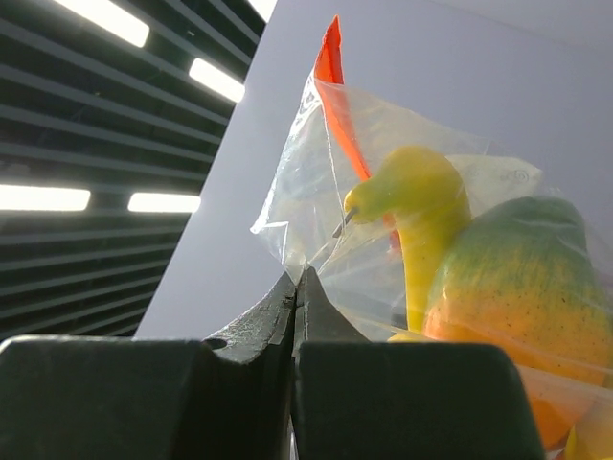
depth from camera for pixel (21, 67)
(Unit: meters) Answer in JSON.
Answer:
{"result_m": 1.466}
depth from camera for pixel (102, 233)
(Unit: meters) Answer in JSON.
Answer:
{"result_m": 2.180}
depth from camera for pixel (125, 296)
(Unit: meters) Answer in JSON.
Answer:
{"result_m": 2.631}
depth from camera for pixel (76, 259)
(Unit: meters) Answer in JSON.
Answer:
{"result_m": 2.075}
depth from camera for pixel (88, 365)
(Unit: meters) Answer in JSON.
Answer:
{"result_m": 0.032}
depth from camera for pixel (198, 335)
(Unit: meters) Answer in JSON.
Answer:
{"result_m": 0.834}
